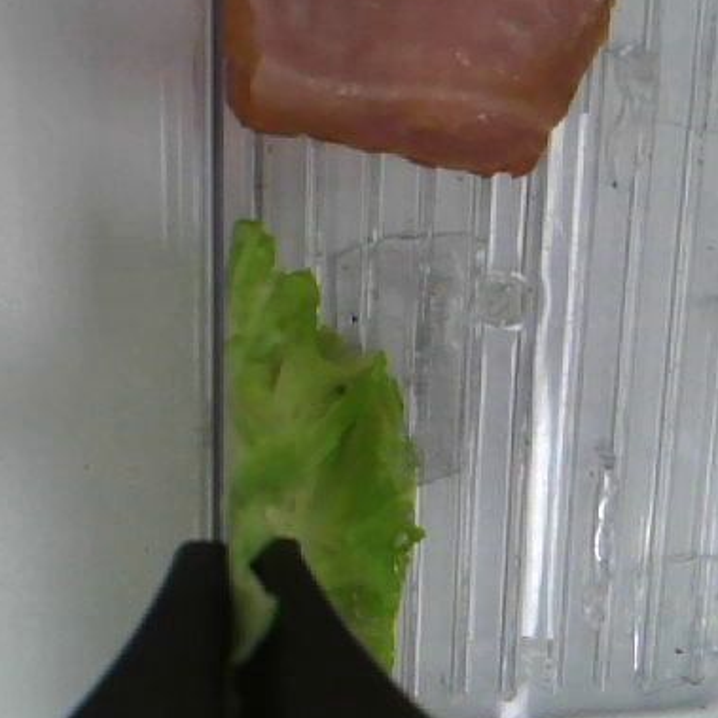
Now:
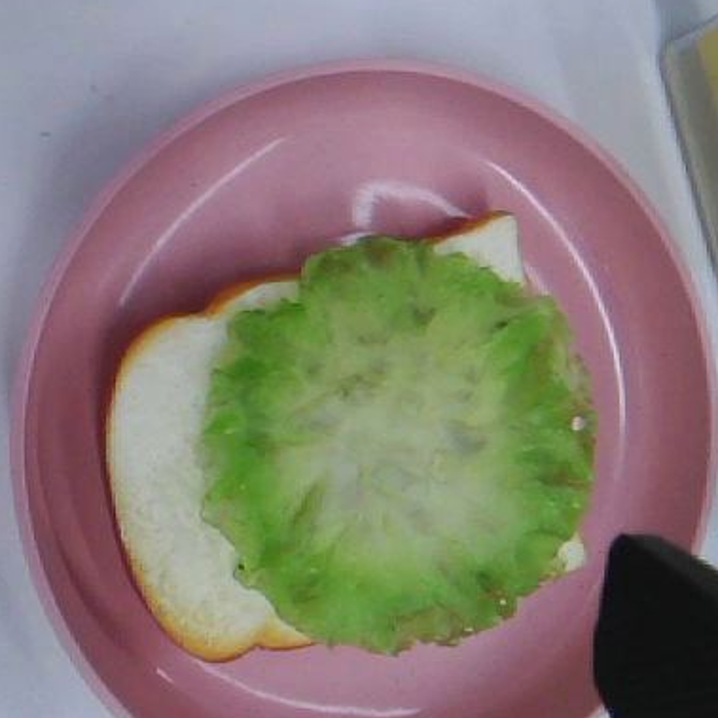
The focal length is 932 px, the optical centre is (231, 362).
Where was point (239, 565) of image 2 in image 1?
out of view
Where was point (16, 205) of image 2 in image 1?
out of view
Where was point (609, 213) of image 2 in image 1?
out of view
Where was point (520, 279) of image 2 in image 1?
out of view
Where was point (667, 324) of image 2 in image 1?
out of view
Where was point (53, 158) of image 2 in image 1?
out of view
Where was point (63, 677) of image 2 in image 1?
out of view
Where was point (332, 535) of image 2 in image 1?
out of view
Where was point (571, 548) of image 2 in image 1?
out of view
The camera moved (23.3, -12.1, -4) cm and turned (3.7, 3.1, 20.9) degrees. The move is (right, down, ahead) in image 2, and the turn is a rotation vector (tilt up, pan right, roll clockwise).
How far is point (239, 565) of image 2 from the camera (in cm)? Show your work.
Match in image 1: out of view, so can't triangulate
Depth ≈ 25.2 cm
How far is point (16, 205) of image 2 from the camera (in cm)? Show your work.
Match in image 1: out of view, so can't triangulate
Depth ≈ 26.2 cm
